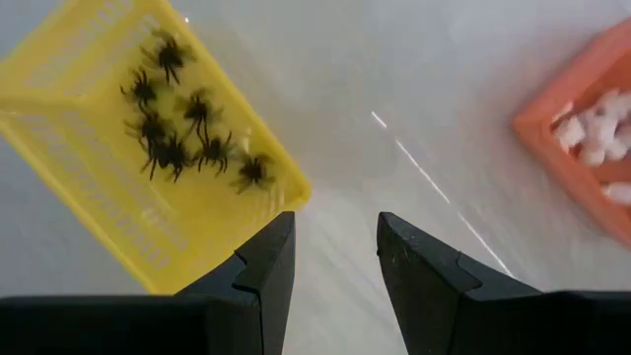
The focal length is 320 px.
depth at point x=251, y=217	20.8 cm.
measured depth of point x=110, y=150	21.6 cm.
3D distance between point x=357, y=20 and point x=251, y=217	14.5 cm.
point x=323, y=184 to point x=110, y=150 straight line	14.7 cm.
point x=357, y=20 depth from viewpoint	20.8 cm.
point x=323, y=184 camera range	22.8 cm.
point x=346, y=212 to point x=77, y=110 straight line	19.4 cm.
